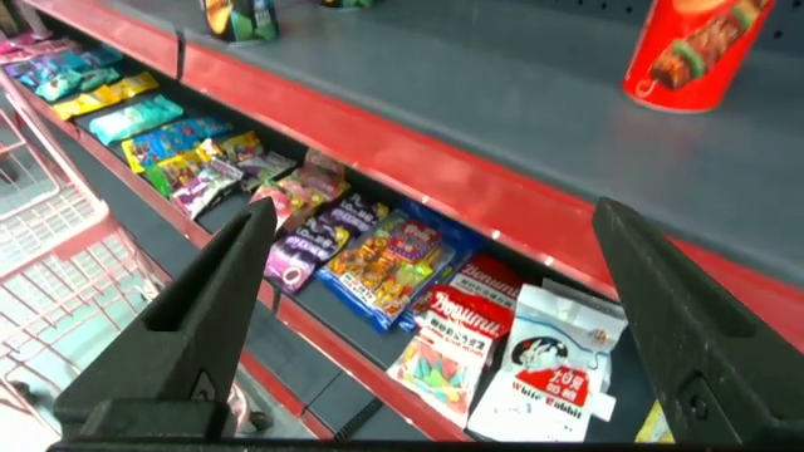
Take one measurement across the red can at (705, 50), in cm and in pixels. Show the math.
True size ~ 6.1 cm
Endpoints: (644, 29), (739, 63)
Apparent size = sqrt((739 - 644)**2 + (63 - 29)**2) = 101 px
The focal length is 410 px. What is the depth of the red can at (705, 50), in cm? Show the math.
Depth = focal length * true size / apparent size = 410 * 6.1 / 101 = 24.8 cm
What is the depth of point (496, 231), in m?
0.235
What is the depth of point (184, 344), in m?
0.074
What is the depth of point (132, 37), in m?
0.442
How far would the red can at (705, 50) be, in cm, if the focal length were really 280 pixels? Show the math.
Depth = focal length * true size / apparent size = 280 * 6.1 / 101 = 16.9 cm
